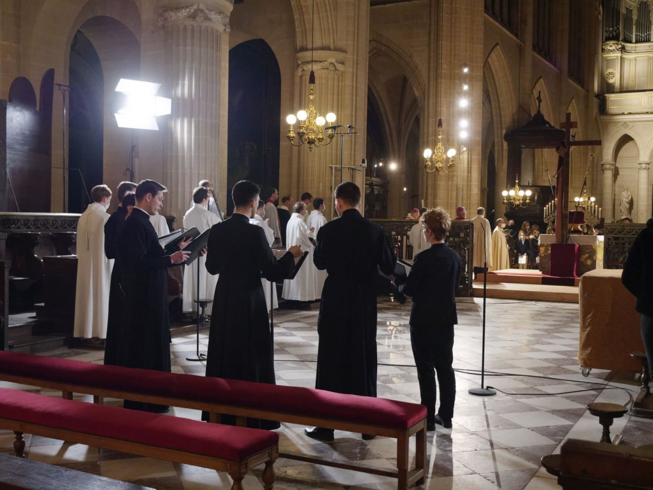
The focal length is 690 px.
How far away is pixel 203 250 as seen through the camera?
549 centimetres

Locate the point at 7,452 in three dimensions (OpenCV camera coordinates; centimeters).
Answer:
(-187, 121, 407)

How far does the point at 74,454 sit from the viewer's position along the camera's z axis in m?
4.08

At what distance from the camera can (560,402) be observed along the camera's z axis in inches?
219

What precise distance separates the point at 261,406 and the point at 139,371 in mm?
959

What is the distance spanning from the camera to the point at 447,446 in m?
4.38

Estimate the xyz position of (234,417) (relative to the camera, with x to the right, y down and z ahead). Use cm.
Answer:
(-58, 109, 437)

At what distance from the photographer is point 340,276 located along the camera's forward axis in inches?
173

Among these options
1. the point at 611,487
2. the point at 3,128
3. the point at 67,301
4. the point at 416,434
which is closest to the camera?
the point at 611,487

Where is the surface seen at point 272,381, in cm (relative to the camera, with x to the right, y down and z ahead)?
(-35, 88, 447)

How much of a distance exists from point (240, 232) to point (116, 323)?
53.4 inches

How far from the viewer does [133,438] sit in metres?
3.18

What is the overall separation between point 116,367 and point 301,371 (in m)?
2.37

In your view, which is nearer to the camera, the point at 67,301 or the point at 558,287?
the point at 67,301

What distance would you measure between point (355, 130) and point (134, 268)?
1040 cm

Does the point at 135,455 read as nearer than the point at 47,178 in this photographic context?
Yes

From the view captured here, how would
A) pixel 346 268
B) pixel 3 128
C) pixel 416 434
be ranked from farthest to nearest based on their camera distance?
pixel 3 128 → pixel 346 268 → pixel 416 434

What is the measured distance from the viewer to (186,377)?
159 inches

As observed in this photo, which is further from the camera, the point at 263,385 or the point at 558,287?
the point at 558,287

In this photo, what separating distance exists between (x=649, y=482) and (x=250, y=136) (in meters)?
16.9

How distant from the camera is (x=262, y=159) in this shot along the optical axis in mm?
17781

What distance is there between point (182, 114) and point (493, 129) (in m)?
18.9

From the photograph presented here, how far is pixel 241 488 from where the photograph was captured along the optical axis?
304 centimetres
